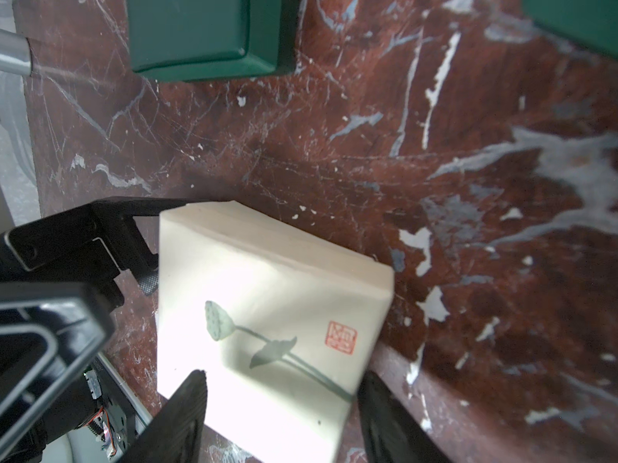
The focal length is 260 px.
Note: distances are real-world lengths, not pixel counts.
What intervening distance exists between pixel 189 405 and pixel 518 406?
10.6 centimetres

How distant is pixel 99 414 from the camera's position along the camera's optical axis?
0.31m

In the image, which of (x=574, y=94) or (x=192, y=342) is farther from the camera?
(x=192, y=342)

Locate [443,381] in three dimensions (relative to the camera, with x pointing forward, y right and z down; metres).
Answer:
(0.105, 0.050, 0.053)

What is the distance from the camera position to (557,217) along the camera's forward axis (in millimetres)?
83

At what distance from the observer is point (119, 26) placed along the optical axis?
0.620ft

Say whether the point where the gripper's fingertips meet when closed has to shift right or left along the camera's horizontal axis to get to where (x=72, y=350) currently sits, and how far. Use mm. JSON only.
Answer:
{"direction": "left", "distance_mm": 52}

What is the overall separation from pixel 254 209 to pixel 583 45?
0.12 meters

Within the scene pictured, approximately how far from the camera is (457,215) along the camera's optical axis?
3.76 inches

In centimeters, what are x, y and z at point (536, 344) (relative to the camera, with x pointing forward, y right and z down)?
(9.0, 7.0, 3.3)

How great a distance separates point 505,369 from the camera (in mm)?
95

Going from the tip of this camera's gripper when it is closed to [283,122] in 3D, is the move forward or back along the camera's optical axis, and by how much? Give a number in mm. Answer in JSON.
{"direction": "forward", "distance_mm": 31}

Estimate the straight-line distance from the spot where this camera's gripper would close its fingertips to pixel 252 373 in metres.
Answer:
0.01

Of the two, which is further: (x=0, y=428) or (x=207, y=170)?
(x=207, y=170)

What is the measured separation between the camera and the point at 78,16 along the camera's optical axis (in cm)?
22.4

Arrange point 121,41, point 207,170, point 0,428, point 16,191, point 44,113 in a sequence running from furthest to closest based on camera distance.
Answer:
point 16,191, point 44,113, point 121,41, point 207,170, point 0,428

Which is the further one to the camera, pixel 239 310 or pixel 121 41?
pixel 121 41

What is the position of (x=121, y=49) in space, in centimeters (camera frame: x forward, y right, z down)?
(19.3, -15.0, -13.6)

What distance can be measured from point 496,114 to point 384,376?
10.0 cm

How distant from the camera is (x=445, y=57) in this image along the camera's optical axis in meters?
0.09

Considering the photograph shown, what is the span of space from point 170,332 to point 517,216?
13.2cm

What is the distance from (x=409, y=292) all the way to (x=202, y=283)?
0.264 ft

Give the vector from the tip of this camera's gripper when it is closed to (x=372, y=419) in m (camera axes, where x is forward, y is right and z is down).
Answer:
(-0.010, 0.030, 0.004)

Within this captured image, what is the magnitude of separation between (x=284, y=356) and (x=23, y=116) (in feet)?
2.08

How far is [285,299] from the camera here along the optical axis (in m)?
0.09

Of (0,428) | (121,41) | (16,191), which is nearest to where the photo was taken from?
(0,428)

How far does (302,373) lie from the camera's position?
0.09 m
